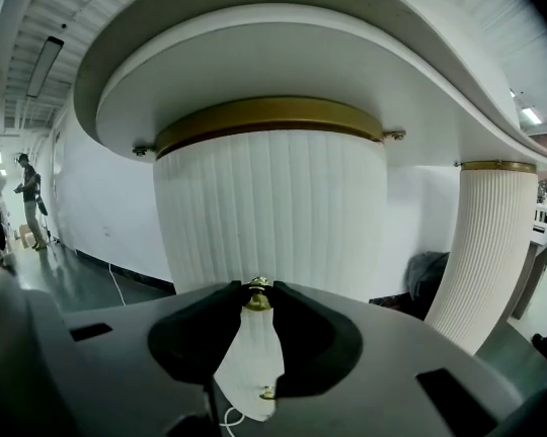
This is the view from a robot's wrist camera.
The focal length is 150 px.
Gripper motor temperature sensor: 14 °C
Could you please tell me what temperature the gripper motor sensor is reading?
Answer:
14 °C
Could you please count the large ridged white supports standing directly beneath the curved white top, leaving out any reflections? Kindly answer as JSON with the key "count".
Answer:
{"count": 2}
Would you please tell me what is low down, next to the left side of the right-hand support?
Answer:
A dark, crumpled, fabric-like item
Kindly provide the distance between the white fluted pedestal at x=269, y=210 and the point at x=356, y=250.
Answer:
That's roughly 8.3 cm.
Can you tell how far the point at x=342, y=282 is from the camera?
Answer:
About 12.9 cm.
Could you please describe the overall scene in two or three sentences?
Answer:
The camera looks up at the underside of a curved white top held up by white, ridged supports with gold-coloured bands. White walls and a dark, smooth floor are behind it, and a person is standing off to the left. Dark parts of the gripper fill the lower part of the view.
